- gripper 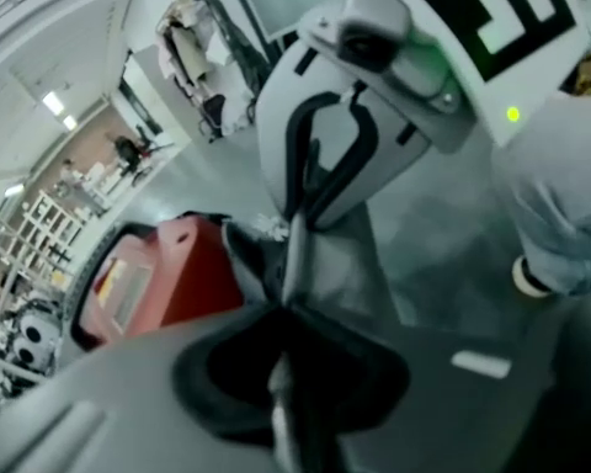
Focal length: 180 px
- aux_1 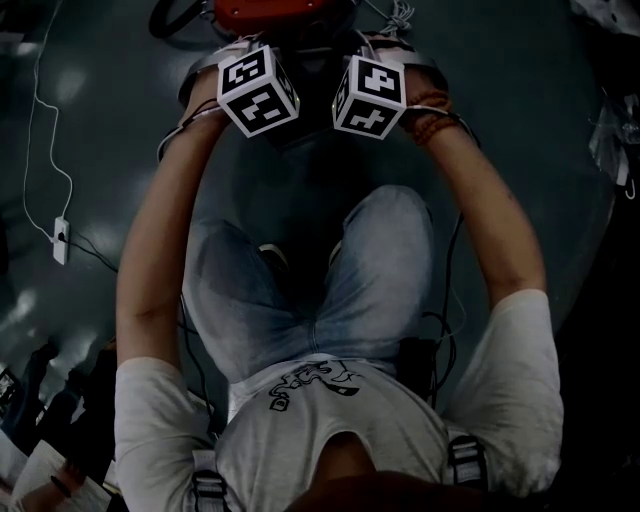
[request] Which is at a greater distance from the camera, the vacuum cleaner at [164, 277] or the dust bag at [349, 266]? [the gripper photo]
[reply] dust bag
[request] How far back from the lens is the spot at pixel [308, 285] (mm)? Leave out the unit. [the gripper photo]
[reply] 135
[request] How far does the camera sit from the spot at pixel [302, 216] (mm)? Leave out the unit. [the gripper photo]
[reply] 132
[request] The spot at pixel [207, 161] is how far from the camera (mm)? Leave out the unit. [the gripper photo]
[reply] 1407
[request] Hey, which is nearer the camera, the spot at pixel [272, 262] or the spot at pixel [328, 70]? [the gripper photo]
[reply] spot at pixel [328, 70]
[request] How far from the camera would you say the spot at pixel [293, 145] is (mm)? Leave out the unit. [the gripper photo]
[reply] 98
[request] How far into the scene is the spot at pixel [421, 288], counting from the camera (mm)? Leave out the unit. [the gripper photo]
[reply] 433
